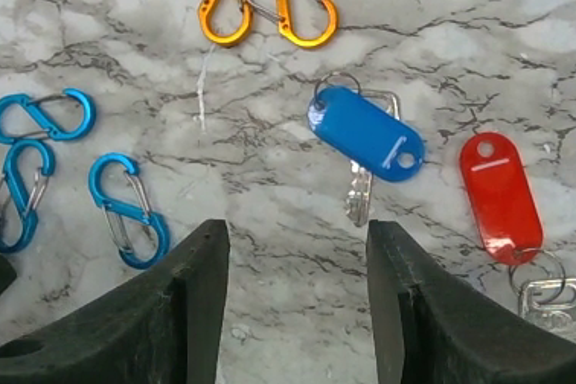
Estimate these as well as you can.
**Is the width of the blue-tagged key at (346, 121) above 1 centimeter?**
yes

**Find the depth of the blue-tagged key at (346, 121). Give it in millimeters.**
229

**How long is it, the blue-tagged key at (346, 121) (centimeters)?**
5

